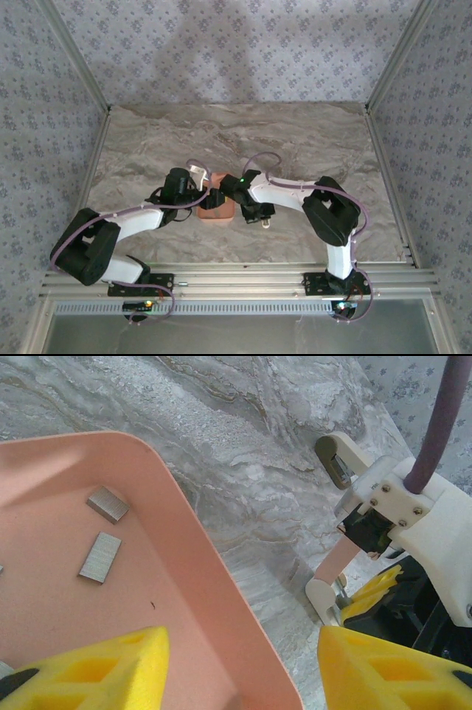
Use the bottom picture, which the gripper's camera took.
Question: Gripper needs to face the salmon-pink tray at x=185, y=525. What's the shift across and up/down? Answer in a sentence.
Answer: Lining the jaws up with the salmon-pink tray at x=185, y=525 requires a translation of 31 millimeters to the left and 9 millimeters up.

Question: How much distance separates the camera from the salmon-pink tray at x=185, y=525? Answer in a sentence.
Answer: The estimated depth of the salmon-pink tray at x=185, y=525 from the camera is 154 millimeters.

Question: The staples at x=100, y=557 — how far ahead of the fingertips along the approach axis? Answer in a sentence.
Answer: Depth-wise, along the approach, the staples at x=100, y=557 lies in front of the fingers by 61 millimeters.

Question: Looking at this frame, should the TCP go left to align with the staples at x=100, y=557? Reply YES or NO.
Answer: YES

